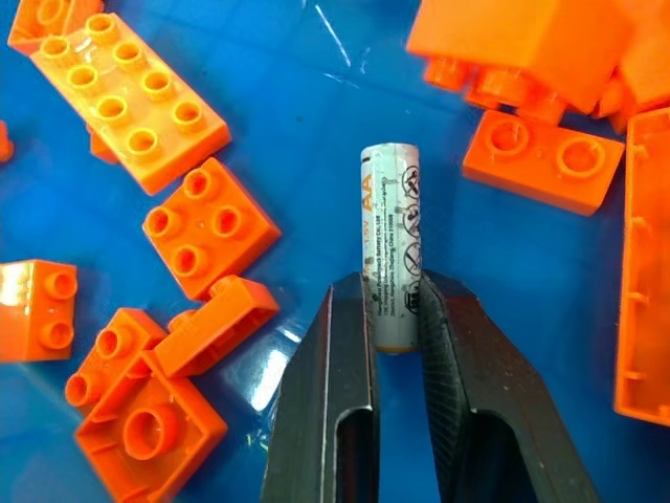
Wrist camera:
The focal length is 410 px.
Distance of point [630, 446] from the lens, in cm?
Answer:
The camera is 8.8 centimetres from point [630, 446].
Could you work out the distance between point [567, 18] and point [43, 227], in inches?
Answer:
I'd say 6.9 inches.
